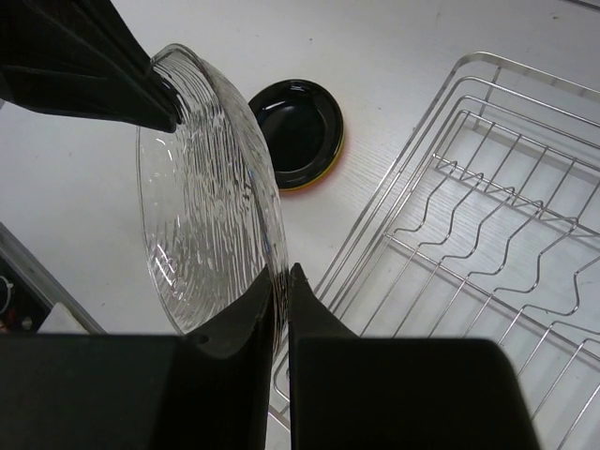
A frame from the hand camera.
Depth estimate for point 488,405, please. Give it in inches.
Along the camera's viewing axis, point 488,405 is 1.2 inches out.
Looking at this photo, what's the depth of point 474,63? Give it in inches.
Point 474,63 appears at a camera distance of 17.8 inches.
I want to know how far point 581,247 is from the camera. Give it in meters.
Point 581,247 is at a depth of 0.386 meters.
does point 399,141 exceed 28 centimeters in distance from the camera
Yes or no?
Yes
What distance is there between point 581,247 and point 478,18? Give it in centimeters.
Measured in 3D, the distance from point 581,247 to point 478,18 is 30.6 centimeters.
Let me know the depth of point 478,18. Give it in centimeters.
Looking through the camera, point 478,18 is about 46.0 centimeters away.
